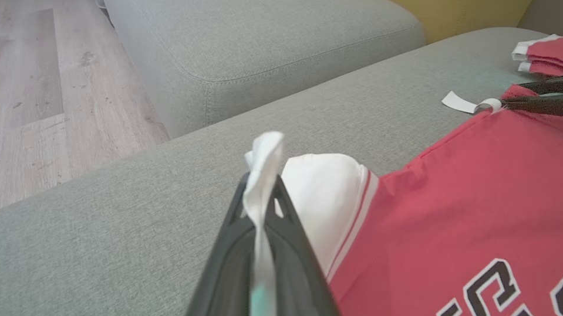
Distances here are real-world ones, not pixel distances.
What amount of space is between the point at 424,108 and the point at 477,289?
19.5 centimetres

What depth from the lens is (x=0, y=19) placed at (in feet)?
4.75

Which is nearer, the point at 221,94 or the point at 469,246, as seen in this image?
the point at 469,246

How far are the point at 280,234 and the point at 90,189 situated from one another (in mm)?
248

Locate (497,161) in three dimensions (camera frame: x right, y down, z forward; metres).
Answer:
(0.180, 0.003, 0.248)

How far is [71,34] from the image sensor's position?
1.30m

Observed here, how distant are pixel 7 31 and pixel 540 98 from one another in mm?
2061

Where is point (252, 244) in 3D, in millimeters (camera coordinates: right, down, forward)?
(-8, 23, 75)

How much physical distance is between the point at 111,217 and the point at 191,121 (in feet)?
0.91

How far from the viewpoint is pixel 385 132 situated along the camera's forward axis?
0.29 metres

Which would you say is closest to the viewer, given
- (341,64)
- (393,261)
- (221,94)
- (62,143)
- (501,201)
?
(393,261)

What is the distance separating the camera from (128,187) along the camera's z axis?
0.798 ft

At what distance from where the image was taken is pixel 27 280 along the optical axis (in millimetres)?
179

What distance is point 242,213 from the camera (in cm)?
8.2

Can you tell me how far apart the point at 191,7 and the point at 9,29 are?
153.0 centimetres

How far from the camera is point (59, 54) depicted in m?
1.16

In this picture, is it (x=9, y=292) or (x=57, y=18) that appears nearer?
(x=9, y=292)

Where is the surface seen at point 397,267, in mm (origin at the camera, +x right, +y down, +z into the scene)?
(74, 70, 188)

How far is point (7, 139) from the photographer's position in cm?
79.0

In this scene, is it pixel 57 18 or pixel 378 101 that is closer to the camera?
pixel 378 101

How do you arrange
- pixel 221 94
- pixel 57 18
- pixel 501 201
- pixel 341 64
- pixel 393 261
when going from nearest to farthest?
pixel 393 261 → pixel 501 201 → pixel 221 94 → pixel 341 64 → pixel 57 18

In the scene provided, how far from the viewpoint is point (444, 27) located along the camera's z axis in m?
0.66

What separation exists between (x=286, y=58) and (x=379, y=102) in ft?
0.69
